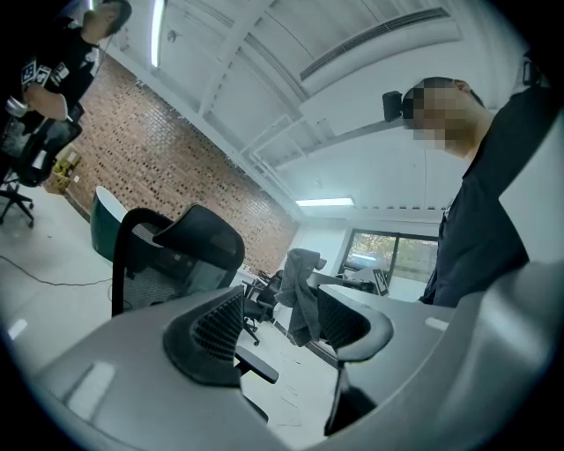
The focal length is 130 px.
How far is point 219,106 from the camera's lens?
1734 mm

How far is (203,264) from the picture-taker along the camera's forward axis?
452 mm

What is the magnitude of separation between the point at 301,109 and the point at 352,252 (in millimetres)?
2585

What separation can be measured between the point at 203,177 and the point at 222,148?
2.236 ft

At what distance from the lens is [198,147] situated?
6.474 ft

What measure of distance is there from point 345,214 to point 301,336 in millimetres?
2936

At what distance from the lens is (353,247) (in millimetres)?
2568

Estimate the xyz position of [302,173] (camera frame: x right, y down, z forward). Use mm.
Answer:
(376, -927, 2357)

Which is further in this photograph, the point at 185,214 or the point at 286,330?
the point at 286,330

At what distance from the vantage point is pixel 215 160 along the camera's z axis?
2190mm

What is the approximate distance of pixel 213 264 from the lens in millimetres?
486

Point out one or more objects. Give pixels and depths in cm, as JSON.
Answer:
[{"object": "cloth", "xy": [303, 296], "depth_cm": 16.8}]

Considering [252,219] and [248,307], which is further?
[252,219]

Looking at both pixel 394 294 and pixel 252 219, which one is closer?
pixel 394 294

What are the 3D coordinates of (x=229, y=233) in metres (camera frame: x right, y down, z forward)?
(-0.204, 0.038, 0.494)

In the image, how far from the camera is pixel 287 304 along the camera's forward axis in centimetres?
18.0

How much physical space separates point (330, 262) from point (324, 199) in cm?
123.2

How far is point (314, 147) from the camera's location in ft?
5.831
